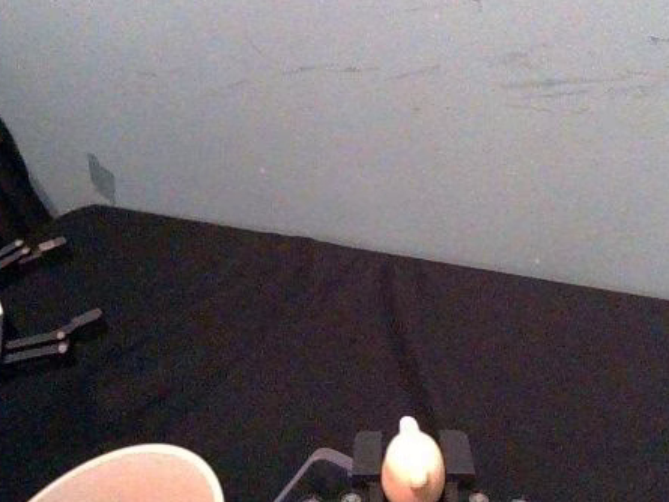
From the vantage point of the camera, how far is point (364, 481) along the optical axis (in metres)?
0.14

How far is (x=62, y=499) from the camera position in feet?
1.07

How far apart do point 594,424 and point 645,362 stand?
0.195 ft

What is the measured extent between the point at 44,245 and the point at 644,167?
0.41 m

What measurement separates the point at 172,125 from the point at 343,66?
26.6cm

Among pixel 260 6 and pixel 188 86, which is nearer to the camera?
pixel 260 6

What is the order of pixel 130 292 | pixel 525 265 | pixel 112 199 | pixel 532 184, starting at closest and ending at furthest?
pixel 532 184, pixel 525 265, pixel 130 292, pixel 112 199

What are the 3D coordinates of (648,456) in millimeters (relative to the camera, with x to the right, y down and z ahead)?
(173, 113, 309)

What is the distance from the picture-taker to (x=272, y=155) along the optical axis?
58.9cm

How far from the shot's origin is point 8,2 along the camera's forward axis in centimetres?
71.8

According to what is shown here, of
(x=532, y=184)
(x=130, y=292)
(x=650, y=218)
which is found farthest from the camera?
(x=130, y=292)

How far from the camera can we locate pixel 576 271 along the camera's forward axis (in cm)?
44.6

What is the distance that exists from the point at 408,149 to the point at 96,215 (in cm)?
53.1

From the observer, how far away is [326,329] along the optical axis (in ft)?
1.60

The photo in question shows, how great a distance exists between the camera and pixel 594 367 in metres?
0.37

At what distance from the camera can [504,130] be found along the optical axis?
0.42 meters

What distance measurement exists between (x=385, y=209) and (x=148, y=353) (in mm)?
247

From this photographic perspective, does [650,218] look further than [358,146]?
No

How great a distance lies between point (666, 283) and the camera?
40.3 cm

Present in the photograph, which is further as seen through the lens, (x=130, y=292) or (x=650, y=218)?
(x=130, y=292)

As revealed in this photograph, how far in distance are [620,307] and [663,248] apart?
5.1cm

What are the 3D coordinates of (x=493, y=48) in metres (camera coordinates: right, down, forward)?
(0.106, -0.134, 0.386)

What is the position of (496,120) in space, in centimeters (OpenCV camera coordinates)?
(11.6, -9.3, 41.5)
